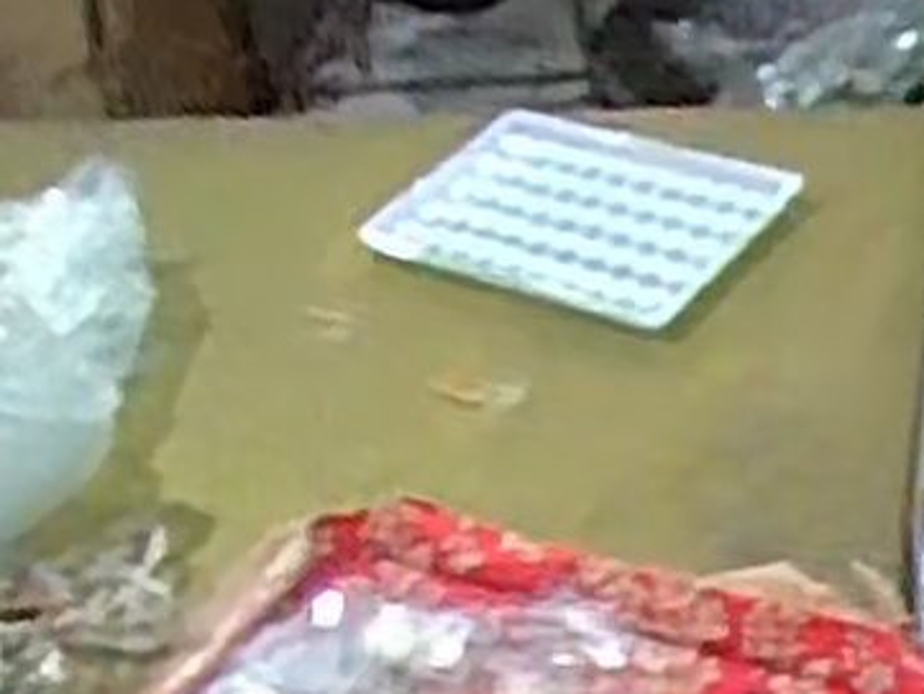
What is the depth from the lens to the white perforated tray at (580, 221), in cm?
70.5
